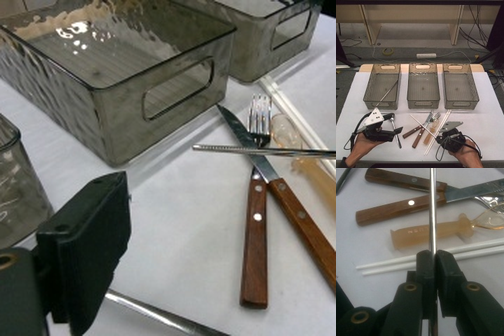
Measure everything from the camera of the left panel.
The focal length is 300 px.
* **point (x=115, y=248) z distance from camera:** 8.9 centimeters
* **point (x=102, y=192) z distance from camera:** 8.7 centimeters
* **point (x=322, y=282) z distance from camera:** 18.6 centimeters
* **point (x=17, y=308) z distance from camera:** 5.4 centimeters
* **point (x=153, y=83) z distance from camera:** 23.0 centimeters
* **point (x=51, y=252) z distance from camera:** 6.9 centimeters
